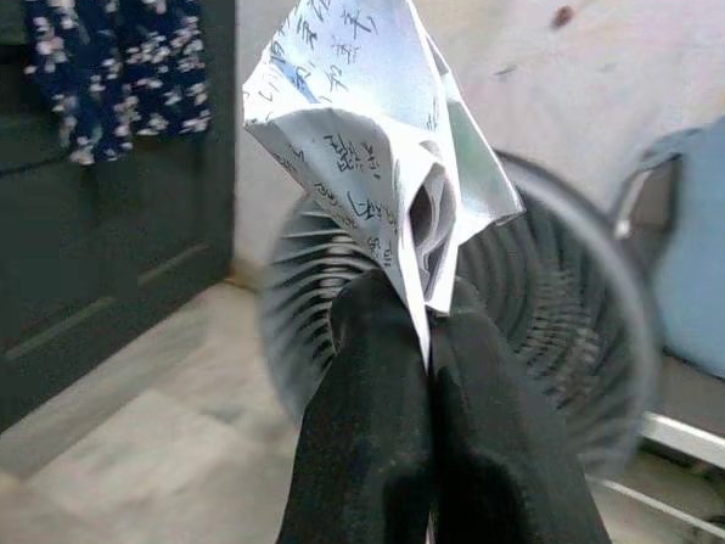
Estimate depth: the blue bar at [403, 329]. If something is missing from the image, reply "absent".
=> absent
Is the camera more than 50 cm away from the spot at [79, 437]? Answer yes or no.
=> Yes.
